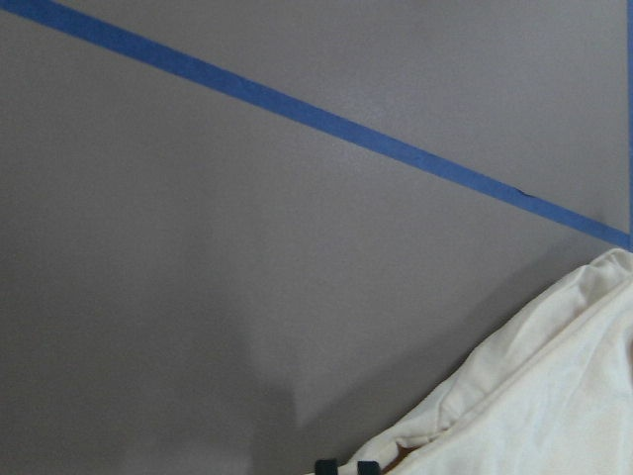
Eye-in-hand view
Question: If you measured straight from the spot at pixel (318, 430) to the spot at pixel (361, 257) with a ruler, what would you get?
Answer: 7.1 cm

Question: Report the depth value at the spot at pixel (318, 430).
Answer: 17.8 cm

Question: Say whether the spot at pixel (2, 428) sits closer to the lens than the spot at pixel (361, 257) does.
Answer: Yes

Question: How much distance separates the camera from the spot at pixel (402, 229)?
Answer: 20.8 cm

Question: Find the distance between the spot at pixel (173, 79) and the camera.
Answer: 17.5 cm

Question: What's the camera depth reading for the spot at pixel (185, 172)?
Answer: 17.2 cm

Question: What's the depth of the spot at pixel (7, 117) in this frame?
Answer: 15.0 cm

